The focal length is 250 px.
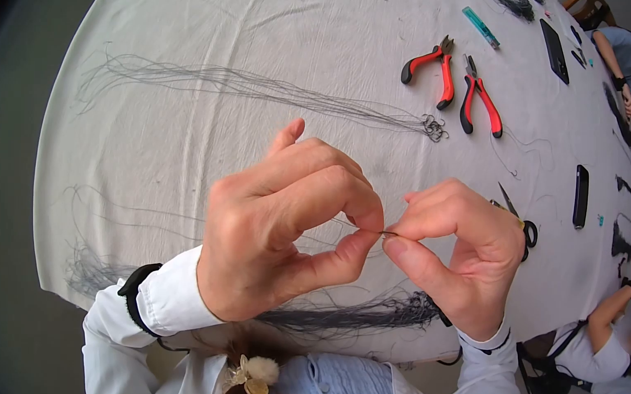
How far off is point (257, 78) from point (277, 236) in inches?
8.40

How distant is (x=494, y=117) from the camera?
271 millimetres

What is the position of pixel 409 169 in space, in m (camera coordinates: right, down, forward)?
(0.103, -0.032, 0.266)

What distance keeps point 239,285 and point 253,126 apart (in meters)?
0.181

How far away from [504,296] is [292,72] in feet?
0.895

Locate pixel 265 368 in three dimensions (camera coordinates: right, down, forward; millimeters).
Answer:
(-44, 137, 167)

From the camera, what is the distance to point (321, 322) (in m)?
0.256

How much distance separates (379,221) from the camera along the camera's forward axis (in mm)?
115

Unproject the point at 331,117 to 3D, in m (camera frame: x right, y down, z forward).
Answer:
(0.016, -0.082, 0.254)

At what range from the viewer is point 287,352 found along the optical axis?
255 mm

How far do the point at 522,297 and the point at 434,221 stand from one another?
0.385 metres

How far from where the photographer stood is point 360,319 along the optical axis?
261 millimetres

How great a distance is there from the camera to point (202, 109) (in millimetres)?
237

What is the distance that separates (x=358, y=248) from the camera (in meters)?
0.116

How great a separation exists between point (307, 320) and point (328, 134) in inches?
7.91

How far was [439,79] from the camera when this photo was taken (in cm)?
26.7

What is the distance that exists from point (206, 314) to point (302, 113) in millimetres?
202

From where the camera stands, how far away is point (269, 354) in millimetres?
250
